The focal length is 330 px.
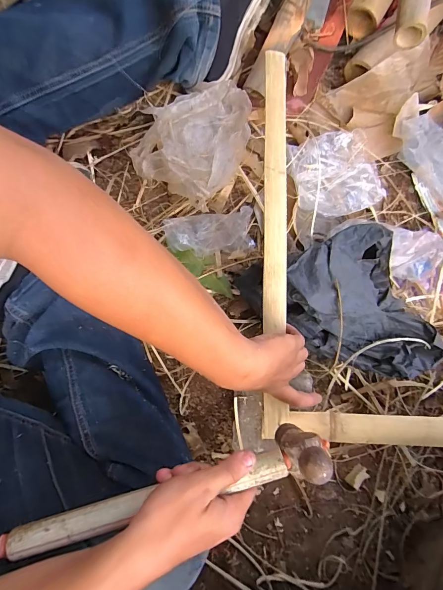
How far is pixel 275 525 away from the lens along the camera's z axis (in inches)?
17.33

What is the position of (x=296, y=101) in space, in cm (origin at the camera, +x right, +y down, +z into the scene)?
(13.1, -33.9, 56.9)

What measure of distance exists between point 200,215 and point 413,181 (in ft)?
1.205

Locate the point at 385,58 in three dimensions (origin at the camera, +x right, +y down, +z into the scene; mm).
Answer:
(266, -383, 526)

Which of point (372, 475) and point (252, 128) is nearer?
point (372, 475)

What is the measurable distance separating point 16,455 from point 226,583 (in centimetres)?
31.9

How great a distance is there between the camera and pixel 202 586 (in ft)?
1.421

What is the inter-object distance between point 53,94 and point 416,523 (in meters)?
0.772

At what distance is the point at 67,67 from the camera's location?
44.2cm

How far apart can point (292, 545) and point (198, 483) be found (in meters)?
0.277

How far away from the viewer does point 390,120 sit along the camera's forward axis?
1.857 feet

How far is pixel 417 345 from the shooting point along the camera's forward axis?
43.9 cm

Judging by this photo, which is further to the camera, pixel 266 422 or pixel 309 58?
pixel 309 58

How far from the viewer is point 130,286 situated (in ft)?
0.679

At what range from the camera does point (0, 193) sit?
0.518 ft

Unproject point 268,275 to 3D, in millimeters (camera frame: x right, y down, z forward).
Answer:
(60, -25, 419)

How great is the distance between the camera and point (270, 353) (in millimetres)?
319

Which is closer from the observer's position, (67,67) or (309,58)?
(67,67)

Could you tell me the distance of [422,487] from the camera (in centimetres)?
45.8

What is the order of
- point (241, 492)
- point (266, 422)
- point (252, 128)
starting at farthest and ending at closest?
point (252, 128)
point (266, 422)
point (241, 492)

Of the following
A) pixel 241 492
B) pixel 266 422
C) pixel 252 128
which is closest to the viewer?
pixel 241 492

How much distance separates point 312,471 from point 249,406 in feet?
0.499

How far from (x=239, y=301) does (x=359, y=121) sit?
0.376 m
